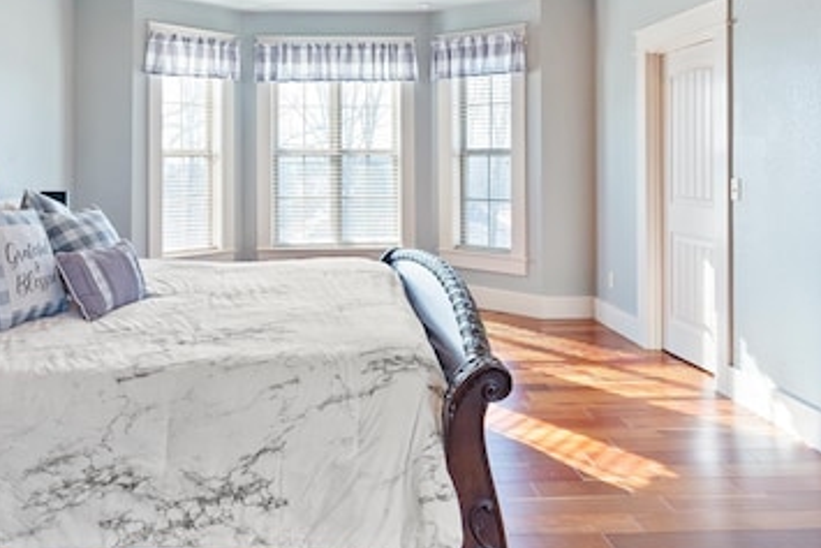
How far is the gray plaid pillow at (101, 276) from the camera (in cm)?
237.1
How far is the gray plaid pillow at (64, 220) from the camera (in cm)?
270.1
